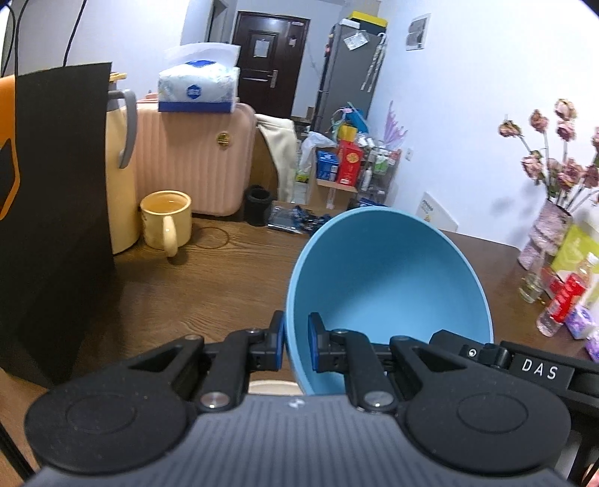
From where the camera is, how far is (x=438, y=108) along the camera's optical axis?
151.0cm

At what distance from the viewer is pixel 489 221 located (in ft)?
3.497

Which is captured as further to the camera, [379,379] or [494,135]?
[494,135]

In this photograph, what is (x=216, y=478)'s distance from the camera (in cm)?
3.5

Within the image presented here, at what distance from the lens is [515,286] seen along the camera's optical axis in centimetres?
61.7

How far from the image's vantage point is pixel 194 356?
8.2cm

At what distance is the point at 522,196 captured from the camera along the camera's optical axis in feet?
2.822

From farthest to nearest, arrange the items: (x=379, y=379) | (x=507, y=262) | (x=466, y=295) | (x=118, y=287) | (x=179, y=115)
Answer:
(x=507, y=262)
(x=179, y=115)
(x=118, y=287)
(x=466, y=295)
(x=379, y=379)

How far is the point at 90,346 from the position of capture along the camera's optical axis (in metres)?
0.285

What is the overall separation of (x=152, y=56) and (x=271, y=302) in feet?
8.991

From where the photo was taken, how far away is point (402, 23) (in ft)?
6.340

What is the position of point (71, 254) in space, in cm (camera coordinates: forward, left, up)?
(26.4, 28.4, -0.6)

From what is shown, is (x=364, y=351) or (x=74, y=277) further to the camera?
(x=74, y=277)

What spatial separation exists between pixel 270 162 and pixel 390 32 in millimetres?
2757

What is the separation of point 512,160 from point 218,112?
3.891 feet

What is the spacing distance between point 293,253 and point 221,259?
5.61 inches

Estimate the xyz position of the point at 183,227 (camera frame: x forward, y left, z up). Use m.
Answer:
(0.487, 0.213, 0.041)

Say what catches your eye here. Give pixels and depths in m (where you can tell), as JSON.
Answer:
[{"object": "plastic bottle", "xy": [561, 304]}, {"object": "full yellow mug", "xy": [166, 221], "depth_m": 0.433}, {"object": "black paper bag", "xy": [56, 225]}]
